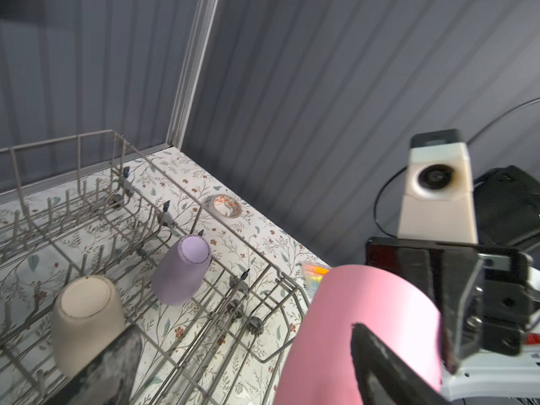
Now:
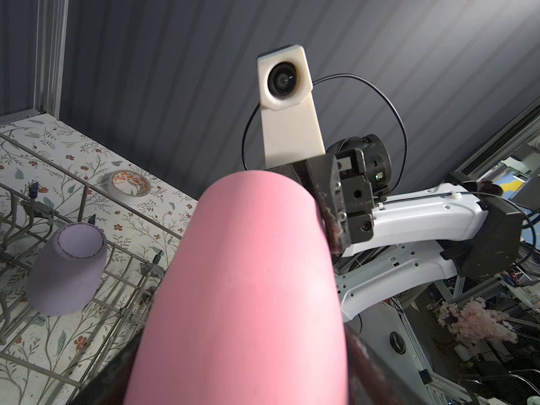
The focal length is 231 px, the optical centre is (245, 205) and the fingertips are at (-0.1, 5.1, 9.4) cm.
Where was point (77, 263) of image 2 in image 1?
[190, 266]
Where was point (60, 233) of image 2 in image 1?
[182, 241]
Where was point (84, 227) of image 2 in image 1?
[197, 239]
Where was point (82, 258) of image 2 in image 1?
[194, 263]
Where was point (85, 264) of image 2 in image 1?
[195, 268]
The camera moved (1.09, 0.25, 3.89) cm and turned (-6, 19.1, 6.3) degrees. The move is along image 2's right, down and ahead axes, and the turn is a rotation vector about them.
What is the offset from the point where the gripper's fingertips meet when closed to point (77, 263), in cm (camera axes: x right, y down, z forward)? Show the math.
In image 1: (190, 266)
Lens distortion: small
Corrected for the turn = (190, 266) rotated by (6, -19.1, -6.3) degrees = (108, 258)
Parallax in x = 108 - 77 = 31 px
Pixels from centre = 108 - 245 = -137 px
Depth = (focal length * move right - pixels from centre * move ahead) / parallax = (231 * 1.09 - (-137) * 3.89) / 31 = (251.79 - (-532.93)) / 31 = 784.72 / 31 = 25.3 cm
Right of the camera ~ -18.4 cm
Down from the camera ~ 5.9 cm
From the fingertips = (right, down, depth) - fingertips = (-18.4, 5.9, 25.3) - (-0.1, 5.1, 9.4) = (-18.3, 0.8, 15.9) cm
Is that point where the fingertips would close? no
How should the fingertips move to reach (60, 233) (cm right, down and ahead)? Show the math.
In image 1: (182, 241)
Lens distortion: small
Corrected for the turn = (182, 241) rotated by (6, -19.1, -6.3) degrees = (93, 233)
Parallax in x = 93 - 60 = 33 px
Pixels from centre = 93 - 245 = -152 px
Depth = (focal length * move right - pixels from centre * move ahead) / parallax = (231 * 1.09 - (-152) * 3.89) / 33 = (251.79 - (-591.28)) / 33 = 843.07 / 33 = 25.5 cm
Right of the camera ~ -20.5 cm
Down from the camera ~ 2.9 cm
From the fingertips = (right, down, depth) - fingertips = (-20.5, 2.9, 25.5) - (-0.1, 5.1, 9.4) = (-20.4, -2.2, 16.1) cm
Is that point where the fingertips would close? no
